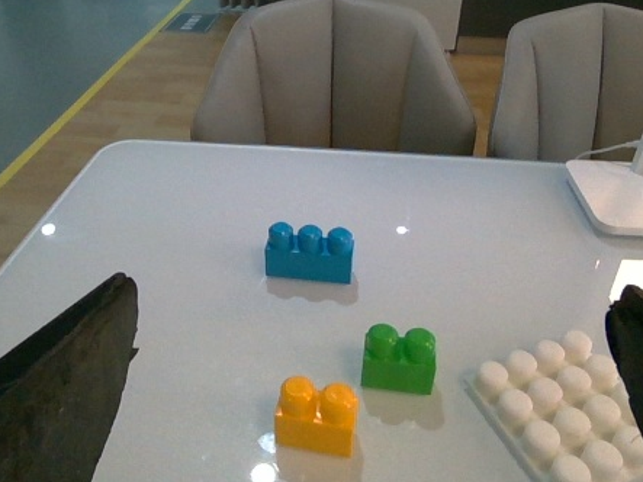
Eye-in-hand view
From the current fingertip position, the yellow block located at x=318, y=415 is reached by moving 0in to the left, 12in down and 9in forward.
